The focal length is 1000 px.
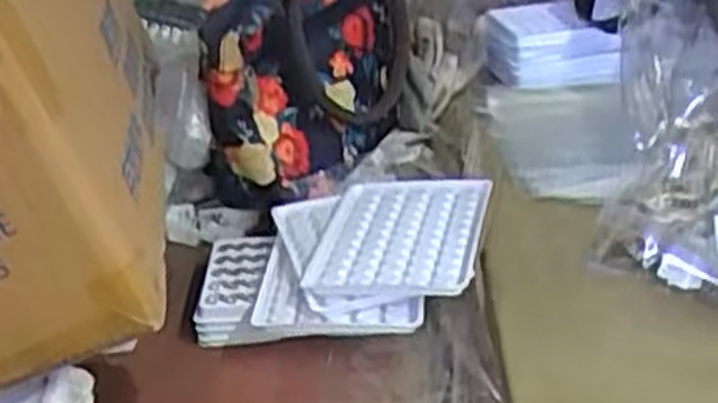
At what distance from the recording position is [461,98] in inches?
30.51

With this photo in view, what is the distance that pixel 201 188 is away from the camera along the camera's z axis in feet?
2.35

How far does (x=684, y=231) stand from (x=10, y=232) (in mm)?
321

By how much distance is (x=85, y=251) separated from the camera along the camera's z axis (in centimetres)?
43.7

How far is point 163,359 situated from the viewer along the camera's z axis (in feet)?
1.86

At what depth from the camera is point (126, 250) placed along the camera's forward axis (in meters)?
0.45

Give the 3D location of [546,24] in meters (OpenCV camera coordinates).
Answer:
(0.148, -0.141, 0.805)

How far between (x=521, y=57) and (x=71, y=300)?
1.500 feet

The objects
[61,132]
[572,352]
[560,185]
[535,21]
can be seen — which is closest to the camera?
[61,132]

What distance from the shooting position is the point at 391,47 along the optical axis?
0.79 metres

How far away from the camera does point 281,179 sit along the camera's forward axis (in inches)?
26.15

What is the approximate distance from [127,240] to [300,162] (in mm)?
236

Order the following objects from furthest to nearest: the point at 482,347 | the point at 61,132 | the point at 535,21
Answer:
the point at 535,21 → the point at 482,347 → the point at 61,132

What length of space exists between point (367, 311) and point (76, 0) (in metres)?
0.31

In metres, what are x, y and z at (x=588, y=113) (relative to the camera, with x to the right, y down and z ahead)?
(0.158, -0.060, 0.699)

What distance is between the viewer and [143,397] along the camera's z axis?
53.5 cm

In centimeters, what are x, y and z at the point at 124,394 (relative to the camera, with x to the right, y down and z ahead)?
(-12.6, 10.4, 52.8)

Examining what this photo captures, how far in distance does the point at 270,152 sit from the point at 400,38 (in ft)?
0.65

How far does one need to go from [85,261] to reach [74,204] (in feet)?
0.09

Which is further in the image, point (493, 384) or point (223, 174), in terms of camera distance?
point (223, 174)

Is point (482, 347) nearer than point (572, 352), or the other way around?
point (572, 352)

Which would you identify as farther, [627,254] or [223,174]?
[223,174]

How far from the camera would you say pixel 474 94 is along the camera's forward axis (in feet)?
2.55
